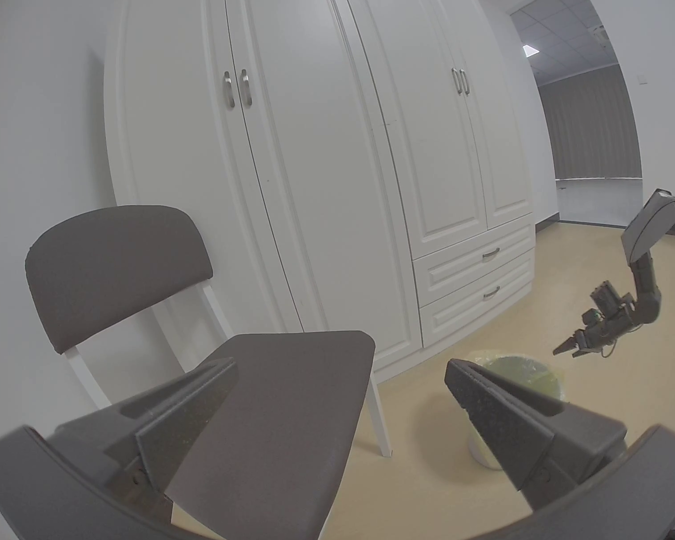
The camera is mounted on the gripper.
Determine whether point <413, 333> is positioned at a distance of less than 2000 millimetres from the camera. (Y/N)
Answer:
Y
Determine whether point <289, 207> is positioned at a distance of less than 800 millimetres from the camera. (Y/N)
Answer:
Y
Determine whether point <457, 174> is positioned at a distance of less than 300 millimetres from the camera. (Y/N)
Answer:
N
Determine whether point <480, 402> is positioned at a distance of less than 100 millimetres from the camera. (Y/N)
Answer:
Y
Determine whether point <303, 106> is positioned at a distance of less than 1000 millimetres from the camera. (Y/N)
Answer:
Y
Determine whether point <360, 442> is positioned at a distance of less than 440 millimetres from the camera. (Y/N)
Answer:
N
